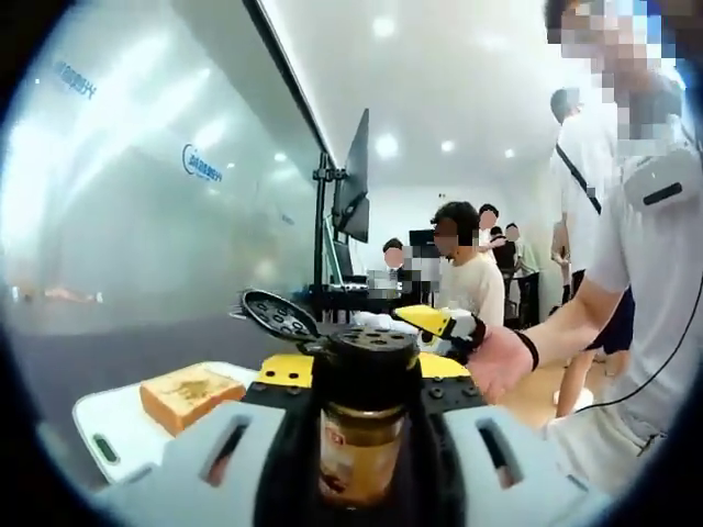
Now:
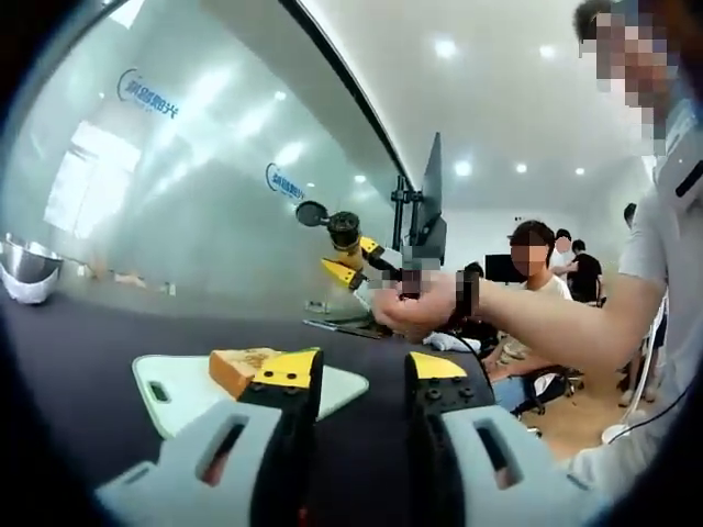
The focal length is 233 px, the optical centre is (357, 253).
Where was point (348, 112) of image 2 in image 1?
[273, 88]
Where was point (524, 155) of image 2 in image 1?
[450, 133]
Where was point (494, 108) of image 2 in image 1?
[426, 87]
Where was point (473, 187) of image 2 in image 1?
[397, 162]
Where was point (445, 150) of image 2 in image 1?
[371, 127]
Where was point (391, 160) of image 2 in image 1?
[312, 134]
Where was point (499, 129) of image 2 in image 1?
[428, 107]
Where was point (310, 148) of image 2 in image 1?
[231, 126]
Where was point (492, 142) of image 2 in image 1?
[419, 120]
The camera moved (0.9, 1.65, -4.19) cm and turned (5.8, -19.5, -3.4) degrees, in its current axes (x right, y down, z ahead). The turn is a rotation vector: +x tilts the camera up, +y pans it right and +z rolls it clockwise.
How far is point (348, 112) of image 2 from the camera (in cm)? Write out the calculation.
Match in image 1: (273, 88)
Lens distortion: too large to triangulate
Depth ≈ 136.1 cm
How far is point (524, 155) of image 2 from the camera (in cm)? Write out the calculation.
Match in image 1: (450, 133)
Lens distortion: too large to triangulate
Depth ≈ 186.1 cm
